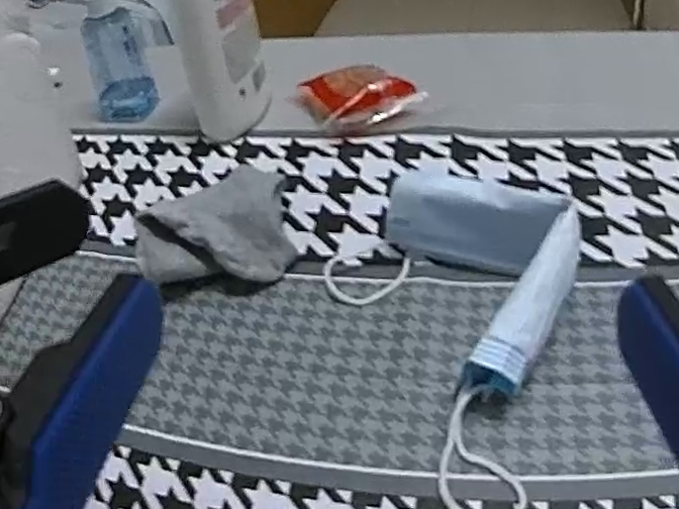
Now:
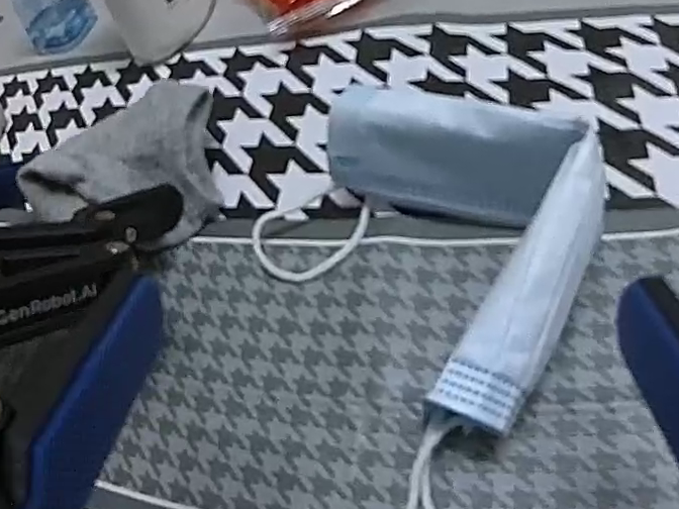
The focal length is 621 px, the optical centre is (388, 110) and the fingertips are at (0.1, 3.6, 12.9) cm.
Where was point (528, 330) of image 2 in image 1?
[534, 319]
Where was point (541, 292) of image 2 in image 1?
[543, 296]
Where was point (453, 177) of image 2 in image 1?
[476, 236]
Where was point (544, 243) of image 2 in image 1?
[543, 266]
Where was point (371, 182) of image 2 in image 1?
[416, 238]
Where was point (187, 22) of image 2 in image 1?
[251, 113]
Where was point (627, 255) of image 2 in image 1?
[592, 295]
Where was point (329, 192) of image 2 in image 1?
[378, 247]
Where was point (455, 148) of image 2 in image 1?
[481, 215]
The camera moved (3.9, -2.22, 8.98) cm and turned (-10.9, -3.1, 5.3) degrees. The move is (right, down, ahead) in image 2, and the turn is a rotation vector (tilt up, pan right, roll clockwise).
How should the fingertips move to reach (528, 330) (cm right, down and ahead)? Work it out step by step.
In image 1: (534, 319)
Lens distortion: significant, but it mostly cancels in the depth
Corrected for the turn = (534, 319) rotated by (10.9, 3.1, -5.3) degrees = (576, 181)
Shift in y = 181 - 330 = -149 px
Pixels from centre = 181 - 110 = 71 px
Depth = (focal length * move down - pixels from centre * move ahead) / shift = (621 * (-2.22) - 71 * 8.98) / (-149) = (-1378.62 - 637.58) / (-149) = -2016.2 / (-149) = 13.5 cm
Right of the camera ~ 3.3 cm
Down from the camera ~ 5.2 cm
From the fingertips = (right, down, depth) - fingertips = (3.3, 5.2, 13.5) - (0.1, 3.6, 12.9) = (3.2, 1.6, 0.6) cm
Between the fingers? maybe
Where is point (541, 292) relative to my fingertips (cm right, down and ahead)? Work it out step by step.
In image 1: (543, 296)
Lens distortion: small
Corrected for the turn = (543, 296) rotated by (10.9, 3.1, -5.3) degrees = (584, 159)
Shift in y = 159 - 292 = -133 px
Pixels from centre = 159 - 110 = 49 px
Depth = (focal length * move down - pixels from centre * move ahead) / shift = (621 * (-2.22) - 49 * 8.98) / (-133) = (-1378.62 - 440.02) / (-133) = -1818.64 / (-133) = 13.7 cm
Right of the camera ~ 3.6 cm
Down from the camera ~ 4.2 cm
From the fingertips = (right, down, depth) - fingertips = (3.6, 4.2, 13.7) - (0.1, 3.6, 12.9) = (3.5, 0.6, 0.8) cm
Between the fingers? maybe
